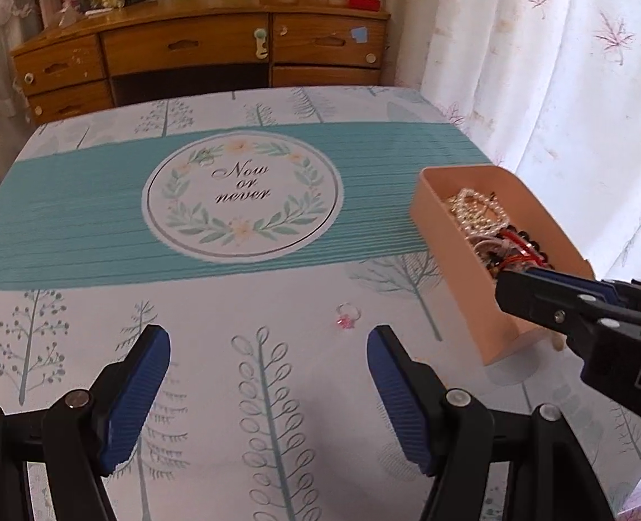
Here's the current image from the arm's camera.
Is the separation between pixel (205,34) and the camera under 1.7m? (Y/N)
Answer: Y
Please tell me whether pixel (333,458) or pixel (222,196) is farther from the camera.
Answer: Checking pixel (333,458) against pixel (222,196), the farther from the camera turns out to be pixel (222,196).
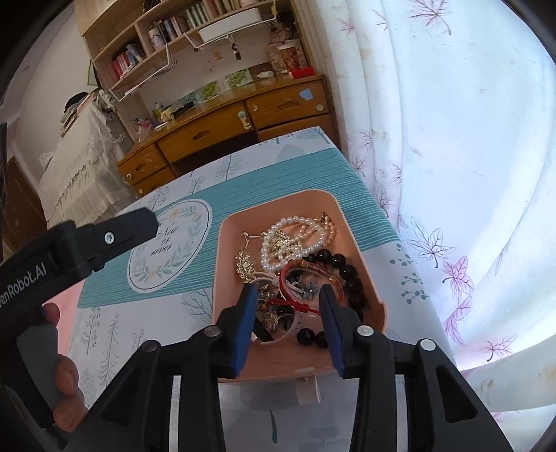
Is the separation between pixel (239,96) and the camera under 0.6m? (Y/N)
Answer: N
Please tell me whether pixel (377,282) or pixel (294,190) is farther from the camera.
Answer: Checking pixel (377,282) against pixel (294,190), the farther from the camera turns out to be pixel (294,190).
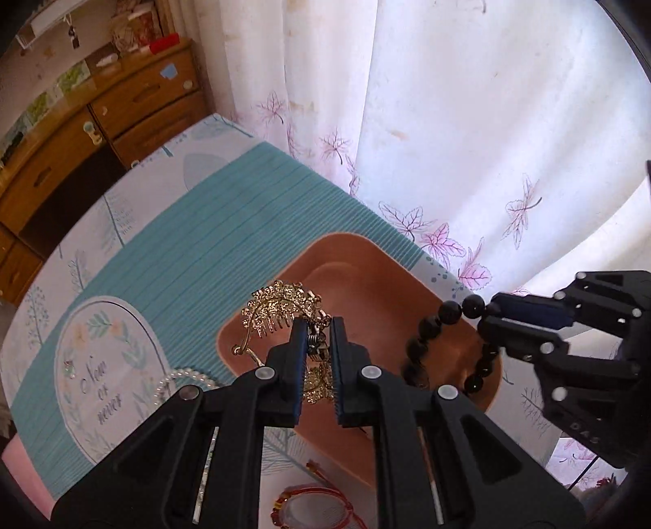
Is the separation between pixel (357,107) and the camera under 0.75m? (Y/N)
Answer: Y
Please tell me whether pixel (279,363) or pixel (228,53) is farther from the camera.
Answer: Checking pixel (279,363) against pixel (228,53), the farther from the camera turns out to be pixel (228,53).
